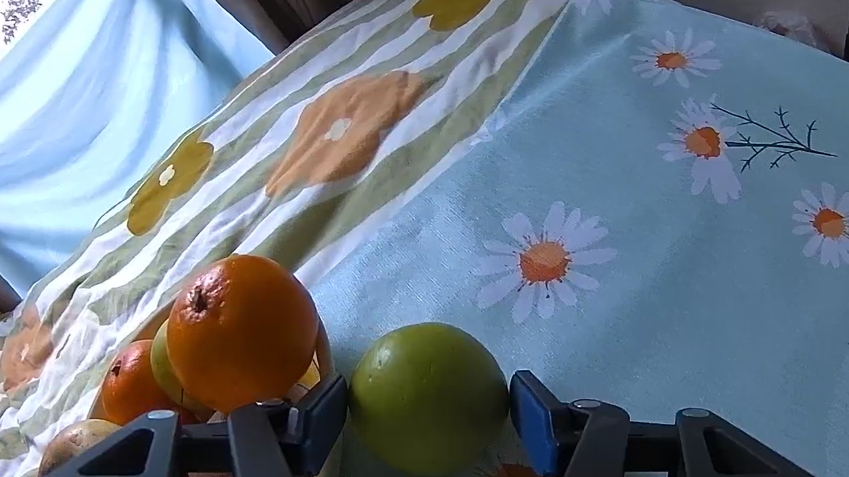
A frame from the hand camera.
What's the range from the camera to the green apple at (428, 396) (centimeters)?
About 14.0 centimeters from the camera.

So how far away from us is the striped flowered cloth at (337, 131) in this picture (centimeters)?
The striped flowered cloth at (337, 131) sits about 72.9 centimeters away.

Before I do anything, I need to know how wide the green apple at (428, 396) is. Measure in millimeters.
The green apple at (428, 396): about 48 millimeters.

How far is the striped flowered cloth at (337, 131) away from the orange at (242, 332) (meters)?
Roughly 0.622 meters.

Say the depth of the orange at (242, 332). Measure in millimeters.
The depth is 159 millimeters.

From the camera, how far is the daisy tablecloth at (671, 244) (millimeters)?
185 millimeters.

